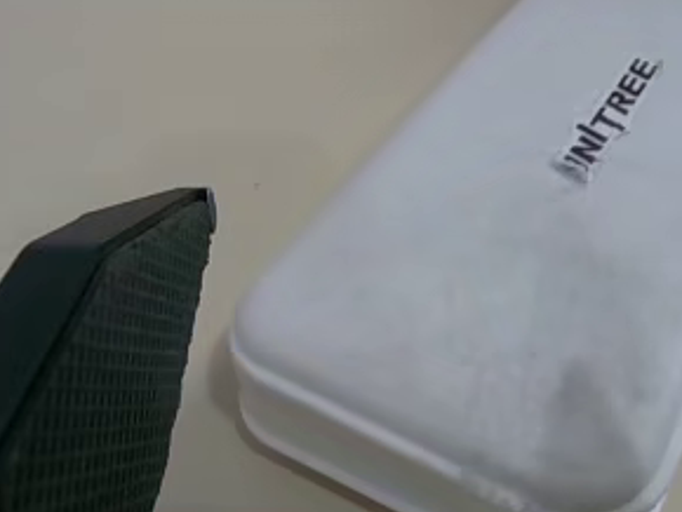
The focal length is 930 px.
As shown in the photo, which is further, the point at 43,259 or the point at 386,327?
the point at 386,327

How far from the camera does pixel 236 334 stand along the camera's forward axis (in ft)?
0.511

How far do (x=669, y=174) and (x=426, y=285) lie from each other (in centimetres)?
5.8

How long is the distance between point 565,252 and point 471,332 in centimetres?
2.5

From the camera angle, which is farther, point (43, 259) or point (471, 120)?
point (471, 120)

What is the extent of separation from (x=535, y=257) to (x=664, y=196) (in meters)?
0.032

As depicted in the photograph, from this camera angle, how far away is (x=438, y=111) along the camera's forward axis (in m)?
0.192

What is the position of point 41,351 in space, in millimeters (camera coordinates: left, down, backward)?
(21, 7, -70)

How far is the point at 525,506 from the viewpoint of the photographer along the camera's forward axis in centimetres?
13.2

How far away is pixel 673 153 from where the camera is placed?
0.181m

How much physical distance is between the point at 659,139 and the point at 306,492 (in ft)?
0.320

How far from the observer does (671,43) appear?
0.687ft

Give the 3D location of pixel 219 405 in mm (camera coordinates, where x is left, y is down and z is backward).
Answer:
(22, 27, -180)

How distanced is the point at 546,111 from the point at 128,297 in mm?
130

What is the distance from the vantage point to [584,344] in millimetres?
146

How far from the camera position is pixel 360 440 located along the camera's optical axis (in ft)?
0.472

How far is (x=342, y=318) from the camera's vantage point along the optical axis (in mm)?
152

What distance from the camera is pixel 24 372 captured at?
2.68 inches

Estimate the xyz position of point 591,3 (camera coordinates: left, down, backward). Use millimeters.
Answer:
(-62, -63, -223)

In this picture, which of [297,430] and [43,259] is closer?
[43,259]

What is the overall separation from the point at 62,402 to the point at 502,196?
115 millimetres
